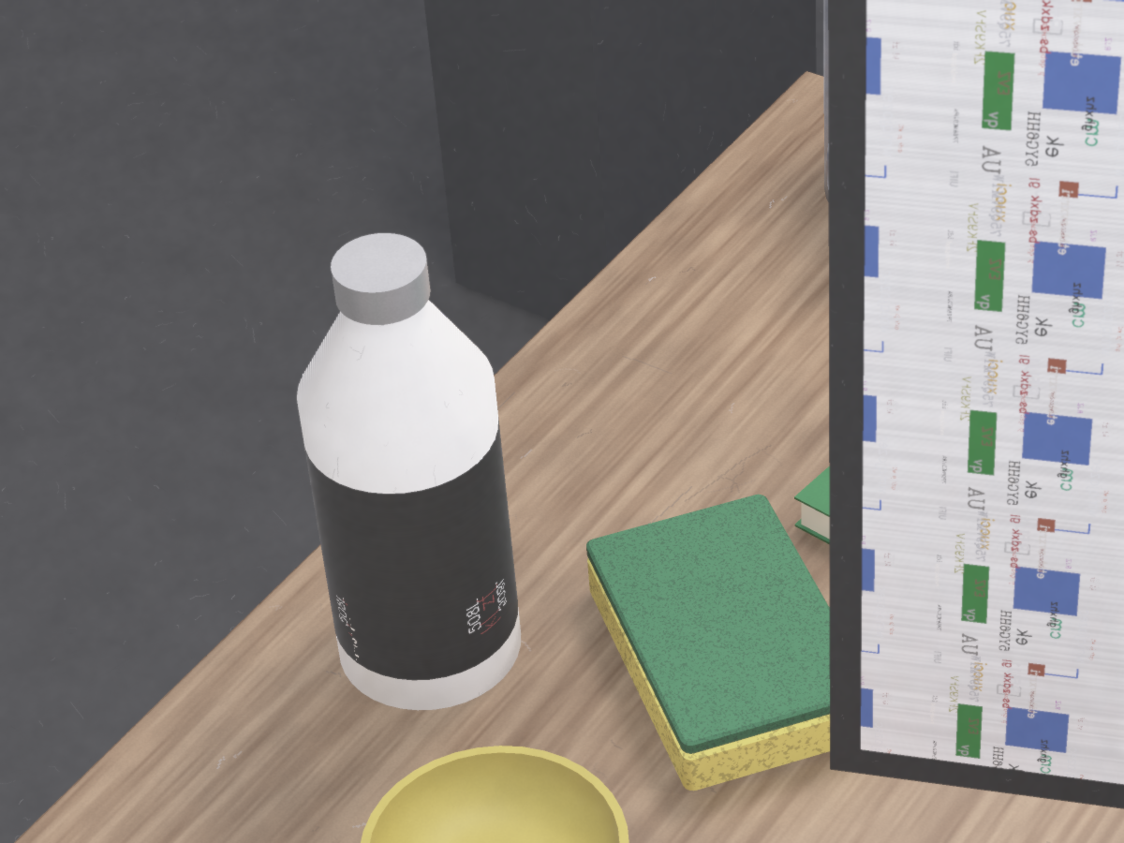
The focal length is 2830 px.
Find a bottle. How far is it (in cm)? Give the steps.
Location: (408, 487)
Edge pixels: (311, 486), (502, 456)
Size in pixels = sqrt((502 - 311)**2 + (486 - 456)**2) = 193 px
Physical size ~ 6.3 cm
Depth = focal length * physical size / size in pixels = 2830 * 6.3 / 193 = 92.4 cm
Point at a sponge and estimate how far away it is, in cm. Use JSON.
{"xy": [719, 638], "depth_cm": 95.5}
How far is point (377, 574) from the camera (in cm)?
93.2
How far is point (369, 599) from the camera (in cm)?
94.2
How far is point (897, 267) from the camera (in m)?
0.693
